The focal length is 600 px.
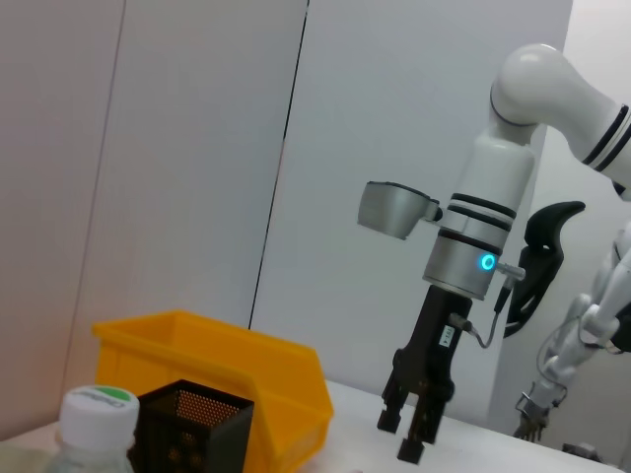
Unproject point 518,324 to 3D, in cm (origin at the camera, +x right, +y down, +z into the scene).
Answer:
(78.3, 32.0, 226.0)

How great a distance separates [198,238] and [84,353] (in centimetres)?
22.7

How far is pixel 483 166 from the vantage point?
0.592 m

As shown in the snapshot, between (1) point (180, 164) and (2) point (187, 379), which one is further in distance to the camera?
(1) point (180, 164)

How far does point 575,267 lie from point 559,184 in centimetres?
34.5

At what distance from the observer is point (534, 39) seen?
35.03 inches

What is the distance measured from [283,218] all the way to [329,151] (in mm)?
136

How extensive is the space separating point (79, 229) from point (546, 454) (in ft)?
2.140

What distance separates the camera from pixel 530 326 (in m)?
2.524

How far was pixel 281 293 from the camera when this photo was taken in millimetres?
1008

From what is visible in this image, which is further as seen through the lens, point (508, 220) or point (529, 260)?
point (529, 260)

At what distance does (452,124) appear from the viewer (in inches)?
36.35

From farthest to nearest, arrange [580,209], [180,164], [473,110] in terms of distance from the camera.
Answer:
[580,209] > [473,110] > [180,164]

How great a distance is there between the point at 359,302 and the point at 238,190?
265mm

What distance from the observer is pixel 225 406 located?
48.8cm

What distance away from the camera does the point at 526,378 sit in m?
2.537

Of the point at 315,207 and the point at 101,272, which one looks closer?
the point at 101,272

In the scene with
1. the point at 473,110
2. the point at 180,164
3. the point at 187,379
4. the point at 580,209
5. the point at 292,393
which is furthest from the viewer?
the point at 580,209

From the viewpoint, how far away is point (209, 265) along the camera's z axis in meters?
0.864

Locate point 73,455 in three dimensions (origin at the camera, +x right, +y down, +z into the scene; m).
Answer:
(-0.095, 0.088, 0.246)

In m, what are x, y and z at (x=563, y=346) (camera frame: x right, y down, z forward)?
(0.826, 0.349, 1.967)

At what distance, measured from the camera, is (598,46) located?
7.654 feet

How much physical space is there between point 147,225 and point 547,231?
184.5 centimetres
